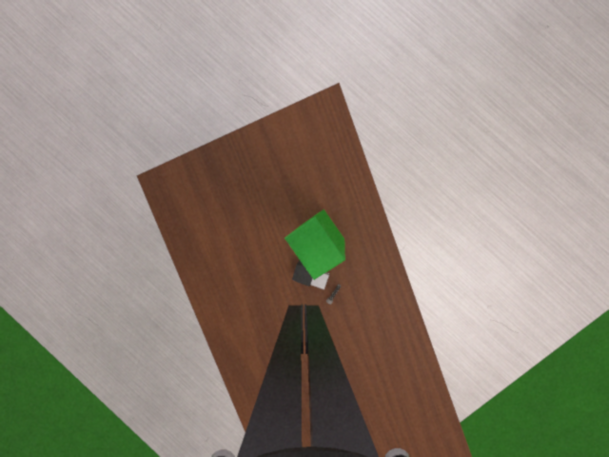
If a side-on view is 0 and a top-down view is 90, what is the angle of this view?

79°

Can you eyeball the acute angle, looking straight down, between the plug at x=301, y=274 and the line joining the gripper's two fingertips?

17°

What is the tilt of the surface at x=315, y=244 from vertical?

90°

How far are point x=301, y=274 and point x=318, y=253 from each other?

3.4 in

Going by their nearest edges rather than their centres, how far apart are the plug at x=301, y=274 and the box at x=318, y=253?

0.6 in

